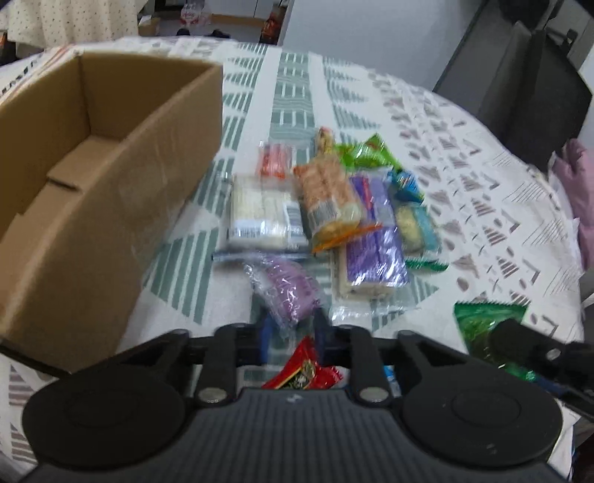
point (x=410, y=273) distance from viewpoint: 21 centimetres
point (x=200, y=265) observed depth: 17 centimetres
the purple pack at (x=286, y=292) range from camera: 14 centimetres
red pack (x, y): (x=304, y=371)
